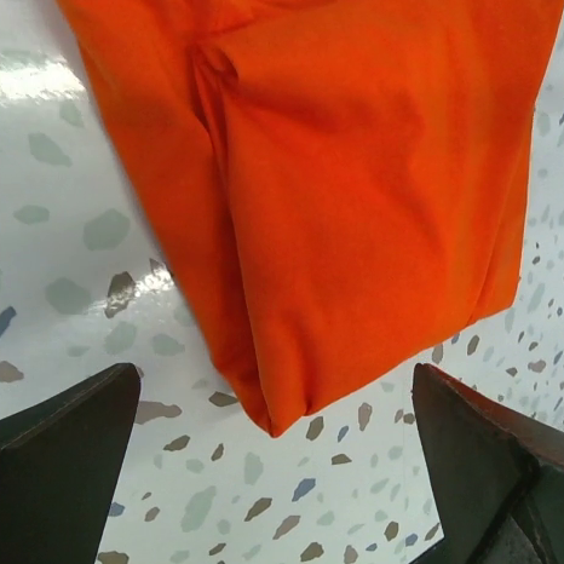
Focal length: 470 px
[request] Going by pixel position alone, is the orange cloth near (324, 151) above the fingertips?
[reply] Yes.
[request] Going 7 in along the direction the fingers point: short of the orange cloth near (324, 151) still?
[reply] No
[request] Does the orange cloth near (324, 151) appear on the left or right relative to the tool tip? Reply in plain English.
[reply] To reach the orange cloth near (324, 151), the hand has to go right.
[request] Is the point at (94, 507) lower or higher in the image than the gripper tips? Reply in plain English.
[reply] The point at (94, 507) is lower in the image.
